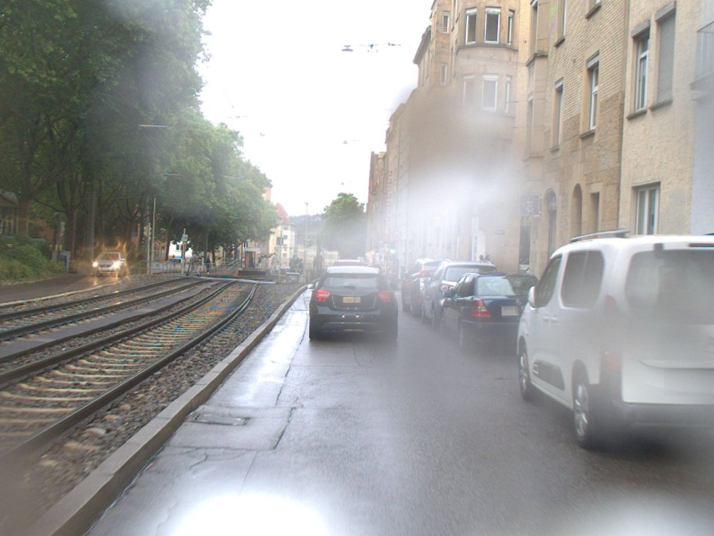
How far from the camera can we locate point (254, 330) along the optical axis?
18933 mm

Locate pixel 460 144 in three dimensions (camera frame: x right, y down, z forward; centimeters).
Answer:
(547, -621, 4779)

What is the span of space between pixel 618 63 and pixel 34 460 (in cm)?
1919

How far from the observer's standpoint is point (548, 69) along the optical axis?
30.5 m

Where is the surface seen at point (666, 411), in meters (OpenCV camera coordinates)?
(2.45, 1.08, 7.12)

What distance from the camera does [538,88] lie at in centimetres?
3077

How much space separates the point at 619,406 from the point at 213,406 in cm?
434

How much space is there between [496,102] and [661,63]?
27.3 m

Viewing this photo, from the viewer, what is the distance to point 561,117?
29221mm

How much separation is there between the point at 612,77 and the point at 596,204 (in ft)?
11.2

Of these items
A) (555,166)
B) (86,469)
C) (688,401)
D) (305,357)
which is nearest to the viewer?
(86,469)

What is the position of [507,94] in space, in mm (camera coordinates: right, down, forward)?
(7941, -8717, 47417)

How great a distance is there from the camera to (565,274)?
891 centimetres

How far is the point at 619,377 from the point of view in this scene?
7171mm

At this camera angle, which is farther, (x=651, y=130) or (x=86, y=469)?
(x=651, y=130)

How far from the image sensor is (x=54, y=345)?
47.3 feet

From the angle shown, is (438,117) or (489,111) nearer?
(489,111)

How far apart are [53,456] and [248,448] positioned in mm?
1484

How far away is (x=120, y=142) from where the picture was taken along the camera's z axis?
6029 cm

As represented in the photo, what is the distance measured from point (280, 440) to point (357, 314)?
919cm

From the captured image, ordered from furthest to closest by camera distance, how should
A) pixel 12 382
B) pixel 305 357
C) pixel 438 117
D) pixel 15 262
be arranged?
pixel 438 117, pixel 15 262, pixel 305 357, pixel 12 382

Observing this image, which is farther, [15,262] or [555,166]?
[15,262]

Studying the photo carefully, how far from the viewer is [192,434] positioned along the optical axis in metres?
7.86
